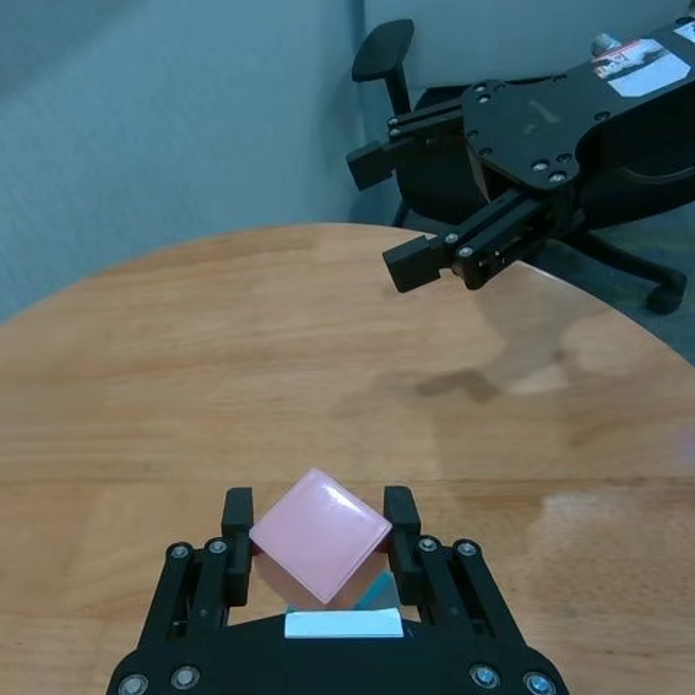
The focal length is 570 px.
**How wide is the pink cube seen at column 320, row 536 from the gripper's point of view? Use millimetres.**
36 mm

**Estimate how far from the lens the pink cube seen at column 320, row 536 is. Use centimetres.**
15.8 cm

